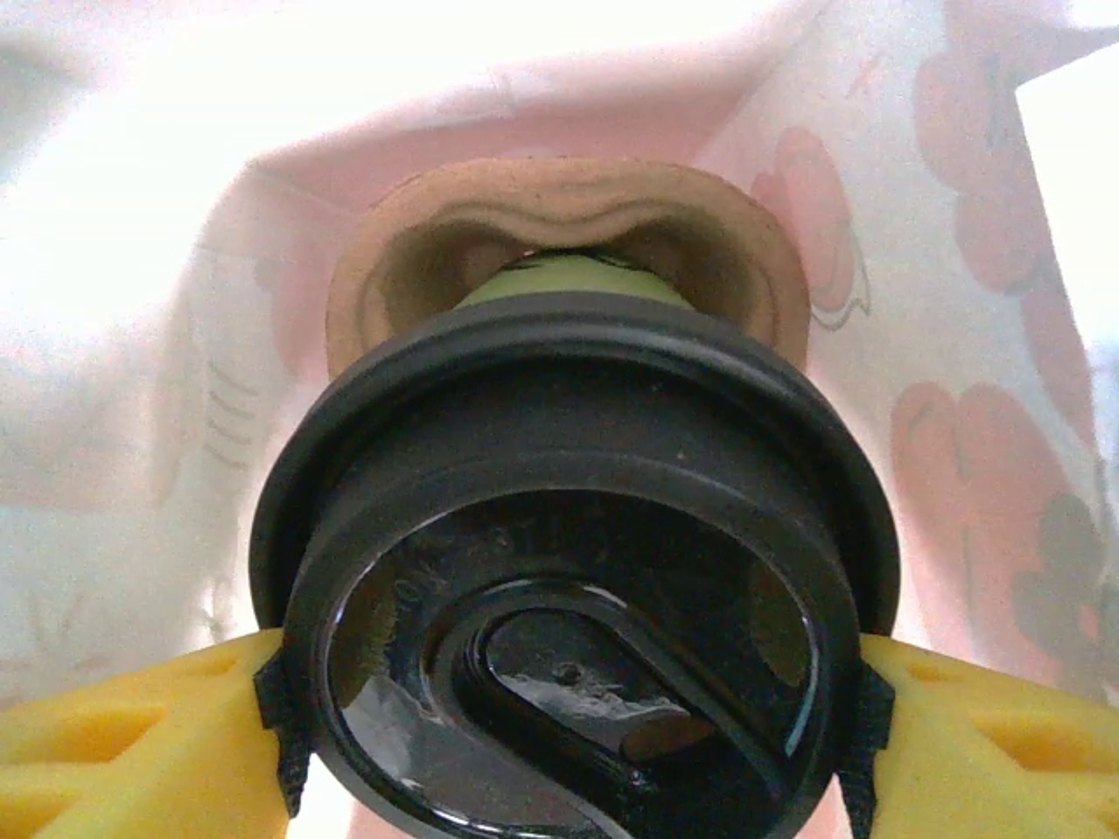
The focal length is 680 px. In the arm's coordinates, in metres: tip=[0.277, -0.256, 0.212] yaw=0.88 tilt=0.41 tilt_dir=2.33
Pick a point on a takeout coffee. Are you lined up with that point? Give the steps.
Takeout coffee: at (576, 593)
Where the gripper would land: (568, 668)
Gap right in the picture ~ 0.000 m
Gap up in the picture ~ 0.016 m
Picture right, in the arm's axes = (cos(yaw), sin(yaw)) = (cos(0.88), sin(0.88)) = (0.637, 0.771)
Picture up, in the arm's axes = (-sin(yaw), cos(yaw)) = (-0.771, 0.637)
Move = gap right * picture right + gap up * picture up = 0.000 * (0.637, 0.771) + 0.016 * (-0.771, 0.637) = (-0.012, 0.010) m
Target = tip + move = (0.277, -0.256) + (-0.012, 0.010) = (0.265, -0.246) m
Distance to move = sqrt((-0.012)**2 + 0.010**2) = 0.016 m
Lined up (within 0.02 m)? 0.016 < 0.02, so yes
